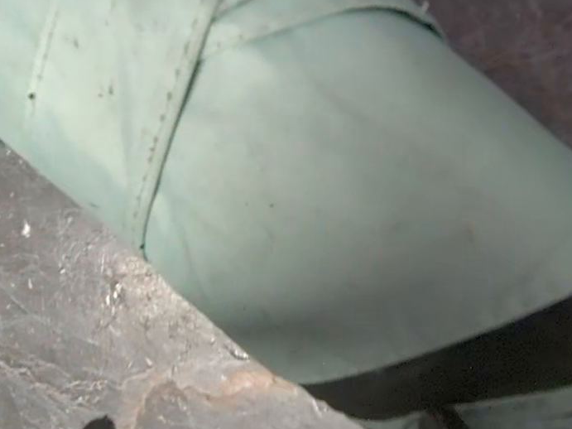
point <16, 193> depth estimate	15.1 cm.
point <41, 227> range from camera	15.1 cm.
point <180, 131> distance from viewpoint	8.9 cm.
